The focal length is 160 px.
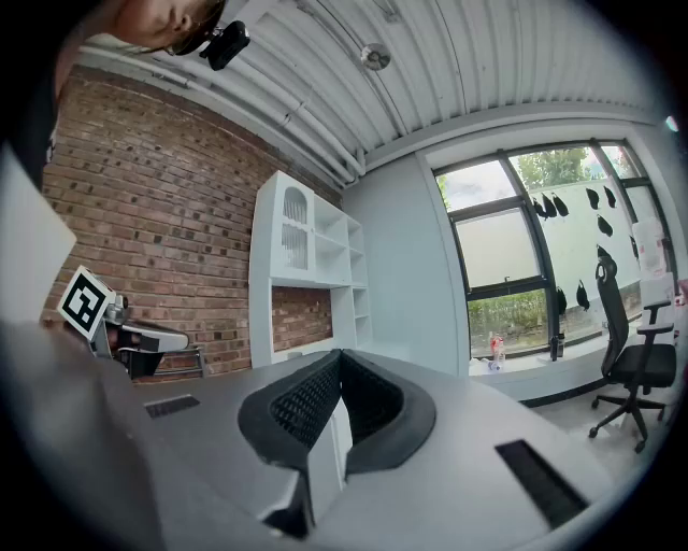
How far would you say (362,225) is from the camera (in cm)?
184.3

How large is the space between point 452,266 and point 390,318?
0.744 meters

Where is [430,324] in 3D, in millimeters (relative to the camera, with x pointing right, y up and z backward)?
(781, -477, -1317)

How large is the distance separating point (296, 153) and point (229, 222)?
1071mm

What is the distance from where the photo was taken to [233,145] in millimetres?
917

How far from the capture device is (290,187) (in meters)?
0.939

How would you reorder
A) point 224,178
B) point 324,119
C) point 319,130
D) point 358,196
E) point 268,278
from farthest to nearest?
1. point 358,196
2. point 324,119
3. point 319,130
4. point 224,178
5. point 268,278

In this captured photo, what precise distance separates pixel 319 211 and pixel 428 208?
107.1cm

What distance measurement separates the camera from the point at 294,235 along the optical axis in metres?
0.915

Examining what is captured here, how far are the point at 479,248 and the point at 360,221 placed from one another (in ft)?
4.405

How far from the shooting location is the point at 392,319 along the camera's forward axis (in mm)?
1497

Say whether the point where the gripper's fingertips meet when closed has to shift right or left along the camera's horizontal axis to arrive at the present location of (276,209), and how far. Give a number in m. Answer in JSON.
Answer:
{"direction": "left", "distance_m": 0.359}

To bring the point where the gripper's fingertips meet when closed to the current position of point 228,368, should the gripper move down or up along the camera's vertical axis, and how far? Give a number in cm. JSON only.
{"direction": "down", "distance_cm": 49.7}

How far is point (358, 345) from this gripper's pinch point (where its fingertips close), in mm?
1335

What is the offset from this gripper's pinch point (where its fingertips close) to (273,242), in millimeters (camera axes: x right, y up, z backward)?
(-347, 198, -674)

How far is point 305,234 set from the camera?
3.241 ft

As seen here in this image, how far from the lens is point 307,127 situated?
1230 mm

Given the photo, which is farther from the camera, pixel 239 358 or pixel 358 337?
pixel 358 337

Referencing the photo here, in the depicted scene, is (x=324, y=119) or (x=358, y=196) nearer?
(x=324, y=119)

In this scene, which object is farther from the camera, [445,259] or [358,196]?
[358,196]

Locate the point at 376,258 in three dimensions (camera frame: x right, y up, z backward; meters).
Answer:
(0.353, 0.132, -1.686)

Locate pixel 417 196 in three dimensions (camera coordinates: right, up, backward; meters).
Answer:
(0.782, 0.788, -1.536)

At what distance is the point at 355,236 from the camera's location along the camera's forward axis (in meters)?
1.690

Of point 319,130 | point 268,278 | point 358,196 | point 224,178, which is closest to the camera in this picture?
point 268,278

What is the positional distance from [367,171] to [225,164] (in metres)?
1.651

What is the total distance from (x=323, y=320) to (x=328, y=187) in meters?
1.550

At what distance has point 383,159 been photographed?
171.7 cm
